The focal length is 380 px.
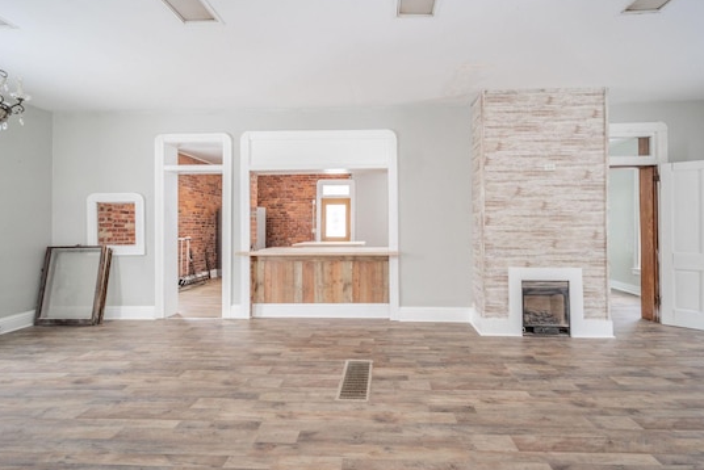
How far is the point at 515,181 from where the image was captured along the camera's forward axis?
4.31m

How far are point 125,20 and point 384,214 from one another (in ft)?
18.3

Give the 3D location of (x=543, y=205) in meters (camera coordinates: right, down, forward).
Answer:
(2.24, -0.35, 4.29)

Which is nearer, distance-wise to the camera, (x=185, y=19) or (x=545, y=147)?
(x=185, y=19)

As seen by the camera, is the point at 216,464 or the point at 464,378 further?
the point at 464,378

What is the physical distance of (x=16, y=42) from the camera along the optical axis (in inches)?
134

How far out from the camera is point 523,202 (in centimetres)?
431

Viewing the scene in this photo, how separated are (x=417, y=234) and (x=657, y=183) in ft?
10.3

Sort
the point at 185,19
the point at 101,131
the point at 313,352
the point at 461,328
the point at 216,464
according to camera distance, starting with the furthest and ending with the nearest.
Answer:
the point at 101,131, the point at 461,328, the point at 313,352, the point at 185,19, the point at 216,464

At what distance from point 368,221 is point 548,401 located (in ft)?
19.1

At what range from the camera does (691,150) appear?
4.65 m

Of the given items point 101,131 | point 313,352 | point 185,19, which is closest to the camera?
point 185,19

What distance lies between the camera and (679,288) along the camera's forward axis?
14.7ft

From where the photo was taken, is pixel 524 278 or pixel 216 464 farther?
pixel 524 278

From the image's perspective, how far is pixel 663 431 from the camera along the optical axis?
7.29ft

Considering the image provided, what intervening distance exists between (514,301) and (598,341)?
950mm

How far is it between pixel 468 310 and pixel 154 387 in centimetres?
358

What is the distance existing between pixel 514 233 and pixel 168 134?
15.5 feet

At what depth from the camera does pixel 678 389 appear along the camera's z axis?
2.78m

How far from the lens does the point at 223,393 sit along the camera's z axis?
115 inches

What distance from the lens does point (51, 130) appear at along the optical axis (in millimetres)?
5443

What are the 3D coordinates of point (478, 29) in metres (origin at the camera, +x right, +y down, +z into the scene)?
(1.04, -1.68, 3.01)

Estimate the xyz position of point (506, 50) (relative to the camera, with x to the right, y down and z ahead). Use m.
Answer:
(1.42, -1.69, 3.36)
